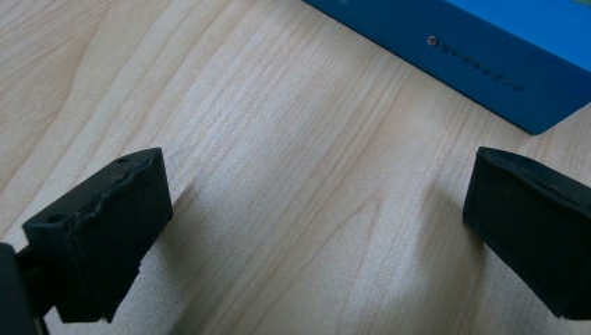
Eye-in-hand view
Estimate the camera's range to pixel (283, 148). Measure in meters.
Pixel (283, 148) sits about 0.104 meters away.
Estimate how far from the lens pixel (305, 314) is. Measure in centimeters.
Depth: 8.5 centimeters.
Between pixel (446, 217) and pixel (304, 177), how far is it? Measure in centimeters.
I get 4.7 centimeters.
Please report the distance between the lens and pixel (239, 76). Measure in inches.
4.5 inches, roughly.
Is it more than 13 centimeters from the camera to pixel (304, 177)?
No
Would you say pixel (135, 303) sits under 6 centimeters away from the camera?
No
